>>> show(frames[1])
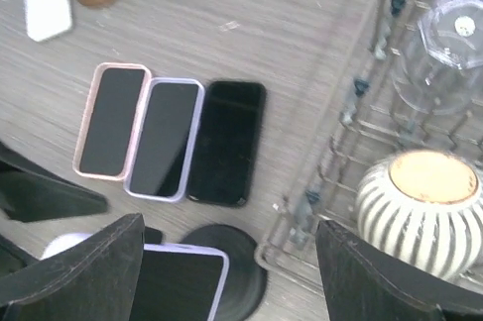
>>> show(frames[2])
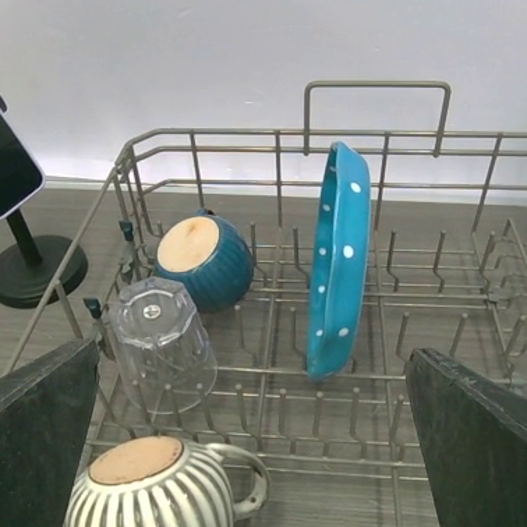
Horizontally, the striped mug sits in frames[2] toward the left.
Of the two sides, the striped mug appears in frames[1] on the right.
